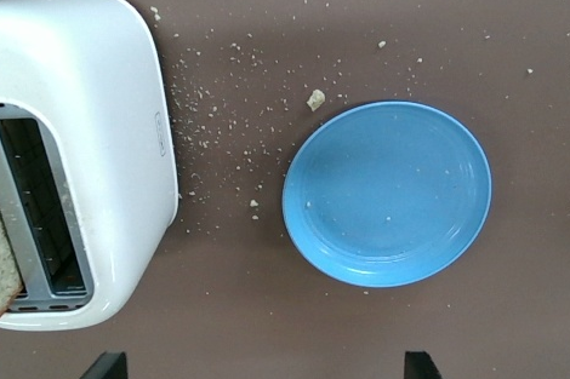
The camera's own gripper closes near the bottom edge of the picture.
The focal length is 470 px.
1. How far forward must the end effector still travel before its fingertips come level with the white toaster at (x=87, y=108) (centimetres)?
Roughly 11.9 cm.
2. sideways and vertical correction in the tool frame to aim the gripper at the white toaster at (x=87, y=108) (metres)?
0.113 m to the left, then 0.097 m up.
